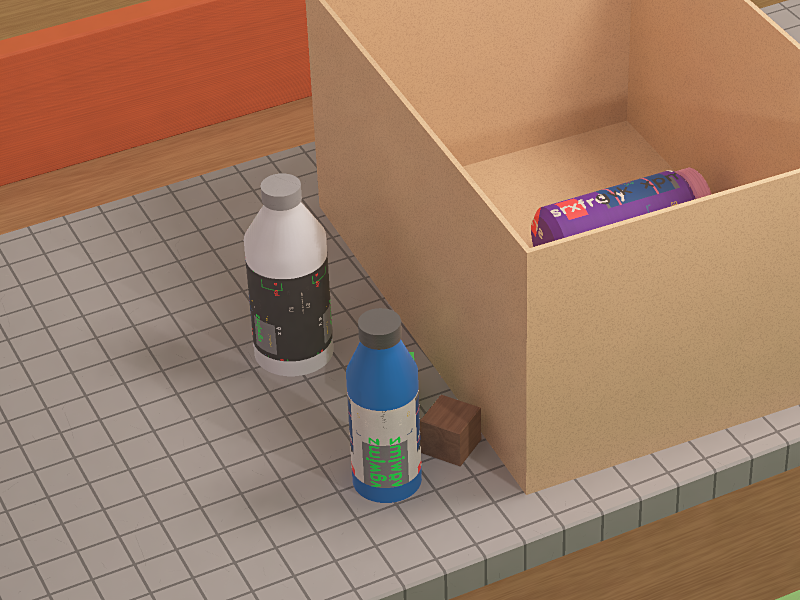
Query: For this image, determine the depth of the point at x=405, y=137. I need it in metres.
Result: 1.64
Query: For this image, determine the depth of the cube at x=450, y=430. I need it in metres.
Result: 1.62
Query: For this image, determine the depth of the point at x=548, y=355. I need it in metres.
Result: 1.54
Query: For this image, determine the depth of the bottle at x=288, y=282. I need it in metres.
Result: 1.67
Query: For this image, determine the depth of the point at x=289, y=284. I need it in metres.
Result: 1.67
